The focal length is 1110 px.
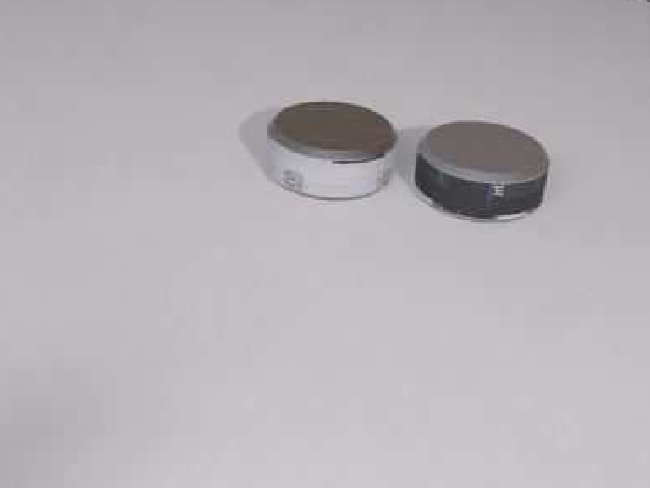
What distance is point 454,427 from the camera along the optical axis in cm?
52.4

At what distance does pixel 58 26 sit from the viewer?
0.945 m

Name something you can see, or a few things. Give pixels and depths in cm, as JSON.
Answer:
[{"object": "can", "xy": [330, 149], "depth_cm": 69.4}]

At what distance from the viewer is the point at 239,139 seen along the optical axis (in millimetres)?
780

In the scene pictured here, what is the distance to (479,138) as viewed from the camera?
0.726 m
